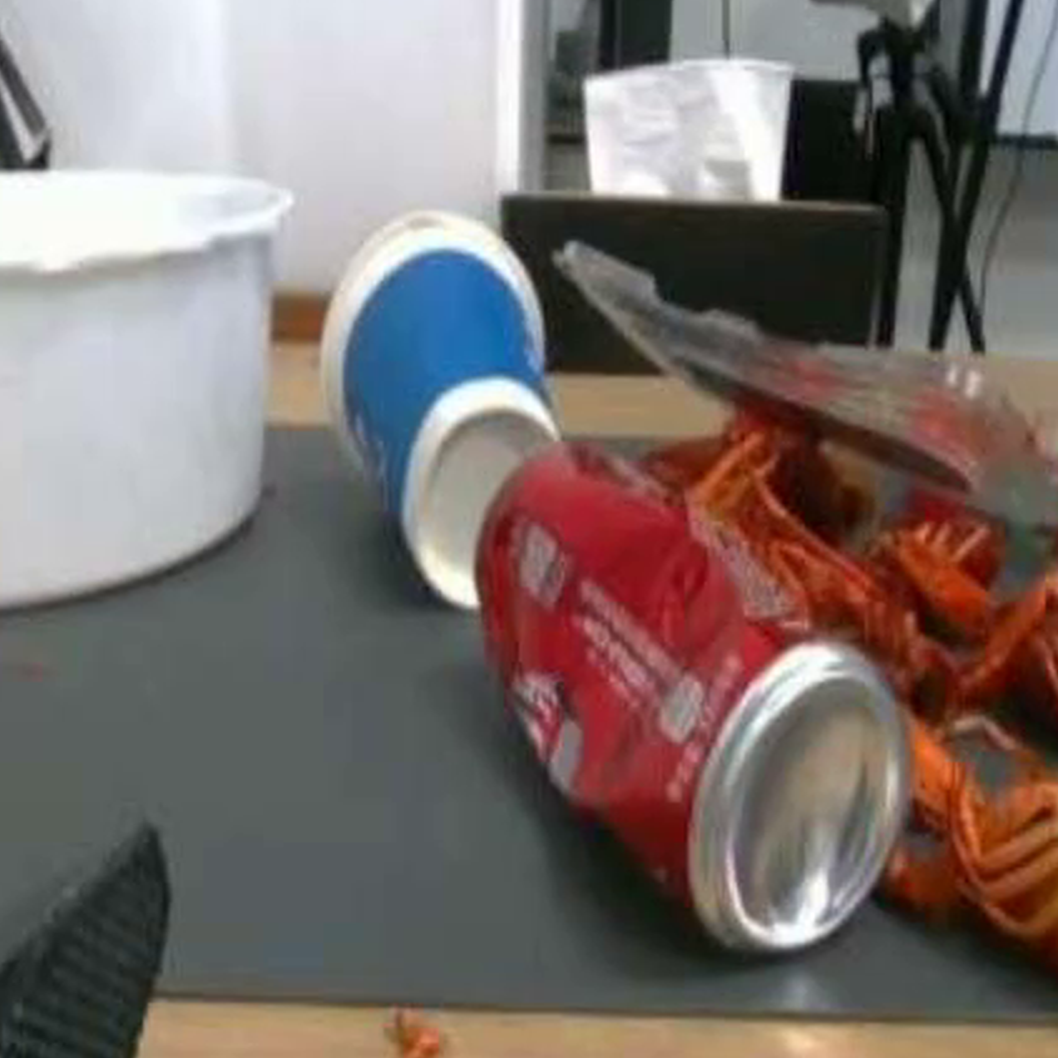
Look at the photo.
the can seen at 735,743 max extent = 13.9 centimeters
